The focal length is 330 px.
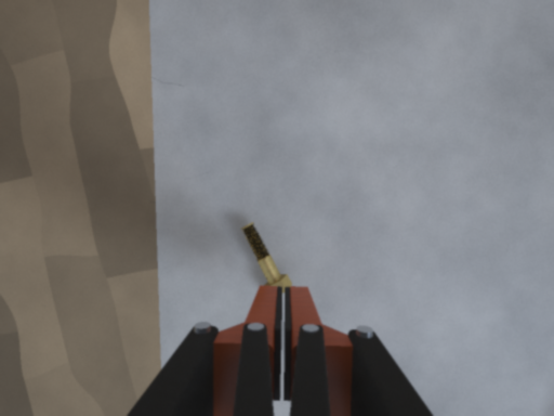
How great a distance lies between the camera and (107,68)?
176 mm

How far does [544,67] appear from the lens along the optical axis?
172mm

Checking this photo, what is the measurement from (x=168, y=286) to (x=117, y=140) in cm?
8.4

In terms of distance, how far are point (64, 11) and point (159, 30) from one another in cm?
5.2

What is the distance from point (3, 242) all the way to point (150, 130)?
103 mm

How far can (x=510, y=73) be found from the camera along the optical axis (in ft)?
0.565

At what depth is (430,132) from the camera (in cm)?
17.5

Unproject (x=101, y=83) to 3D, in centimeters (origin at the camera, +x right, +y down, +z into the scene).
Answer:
(-9.4, -6.6, 17.6)

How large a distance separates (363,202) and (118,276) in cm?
14.1

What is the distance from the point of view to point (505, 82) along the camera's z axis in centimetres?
17.3

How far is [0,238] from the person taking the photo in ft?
0.597

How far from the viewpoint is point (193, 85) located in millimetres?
175

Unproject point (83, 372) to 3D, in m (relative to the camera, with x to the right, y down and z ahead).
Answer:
(-0.109, 0.093, 0.186)

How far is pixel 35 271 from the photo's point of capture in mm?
183
